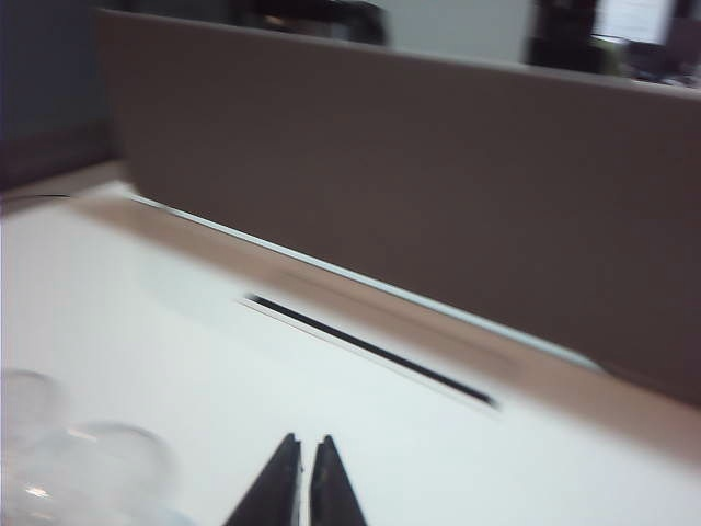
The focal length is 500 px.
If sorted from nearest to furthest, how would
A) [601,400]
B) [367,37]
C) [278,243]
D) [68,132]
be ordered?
[601,400] → [278,243] → [367,37] → [68,132]

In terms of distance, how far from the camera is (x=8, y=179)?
111.33 inches

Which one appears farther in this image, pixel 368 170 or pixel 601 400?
pixel 368 170

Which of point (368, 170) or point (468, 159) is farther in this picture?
point (368, 170)

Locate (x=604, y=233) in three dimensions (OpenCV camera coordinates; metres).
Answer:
(0.282, -0.031, 0.571)

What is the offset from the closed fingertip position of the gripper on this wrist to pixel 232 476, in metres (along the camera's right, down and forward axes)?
(-0.110, 0.169, 0.385)

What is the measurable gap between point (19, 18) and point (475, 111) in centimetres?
315.8

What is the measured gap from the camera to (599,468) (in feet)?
1.701

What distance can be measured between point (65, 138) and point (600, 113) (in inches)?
132.34

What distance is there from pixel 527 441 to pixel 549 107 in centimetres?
36.2

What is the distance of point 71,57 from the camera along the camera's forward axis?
3.043 meters

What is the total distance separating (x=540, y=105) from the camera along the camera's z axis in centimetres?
54.4

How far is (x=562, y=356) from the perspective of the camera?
0.676 meters

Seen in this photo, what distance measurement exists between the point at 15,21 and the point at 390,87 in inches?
119.84

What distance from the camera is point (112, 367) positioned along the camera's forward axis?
1.959 feet

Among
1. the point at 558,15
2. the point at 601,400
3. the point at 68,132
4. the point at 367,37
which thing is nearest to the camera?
the point at 601,400

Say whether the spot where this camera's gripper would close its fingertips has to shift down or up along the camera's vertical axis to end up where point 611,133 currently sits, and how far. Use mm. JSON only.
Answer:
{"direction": "up", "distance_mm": 171}

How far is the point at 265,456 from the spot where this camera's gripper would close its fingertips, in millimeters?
444

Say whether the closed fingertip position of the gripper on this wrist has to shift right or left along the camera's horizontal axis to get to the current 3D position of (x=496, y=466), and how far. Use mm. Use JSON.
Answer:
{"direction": "right", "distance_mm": 152}

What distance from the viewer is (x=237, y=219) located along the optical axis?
87.7 centimetres

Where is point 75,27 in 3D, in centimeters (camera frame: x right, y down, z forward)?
(-170.7, -141.4, 302.3)

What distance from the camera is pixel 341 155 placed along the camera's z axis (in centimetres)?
70.0

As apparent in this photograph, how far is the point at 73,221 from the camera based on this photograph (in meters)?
0.923

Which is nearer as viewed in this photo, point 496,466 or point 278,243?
point 496,466

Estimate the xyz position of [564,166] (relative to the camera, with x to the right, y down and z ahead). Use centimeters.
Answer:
(23.2, -10.7, 55.9)

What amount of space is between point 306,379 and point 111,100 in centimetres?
65.0

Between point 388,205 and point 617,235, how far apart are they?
0.944 ft
